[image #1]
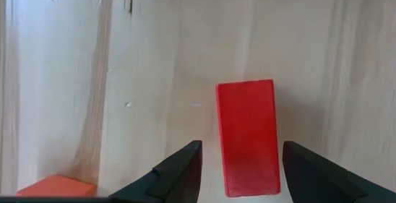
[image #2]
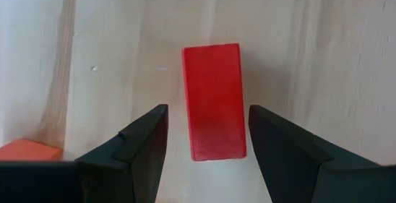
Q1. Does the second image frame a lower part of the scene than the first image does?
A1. Yes

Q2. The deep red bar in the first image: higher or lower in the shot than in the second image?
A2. Lower

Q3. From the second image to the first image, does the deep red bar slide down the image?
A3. Yes

